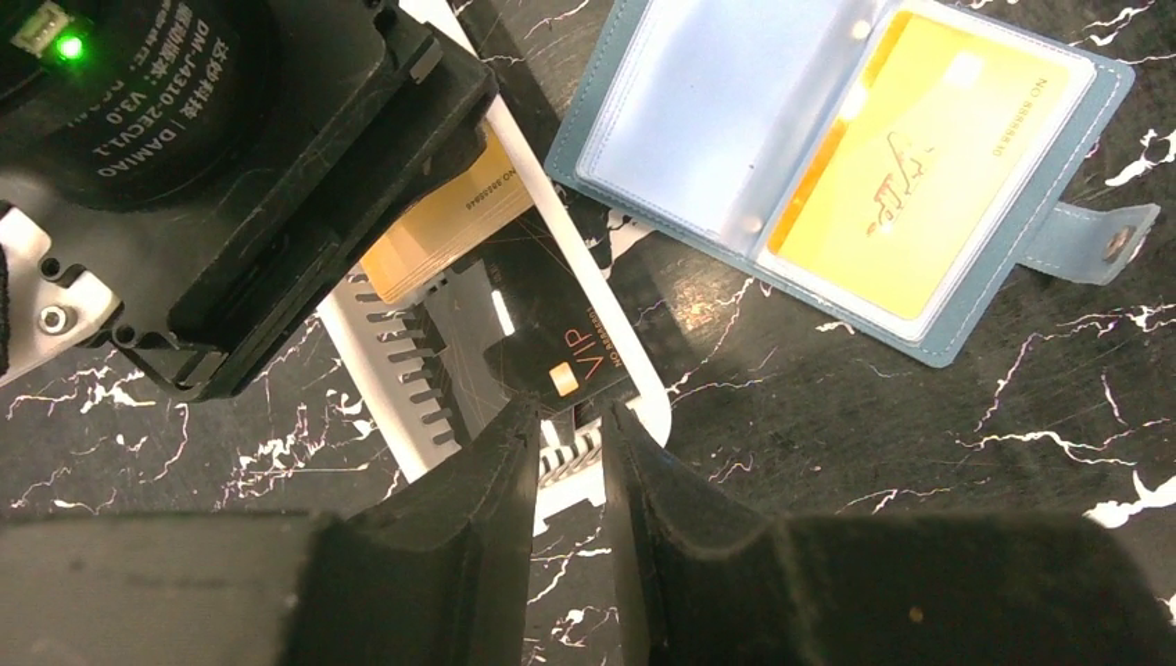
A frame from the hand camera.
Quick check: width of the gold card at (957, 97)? roughly 5.8 centimetres
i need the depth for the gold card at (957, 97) roughly 18.5 centimetres
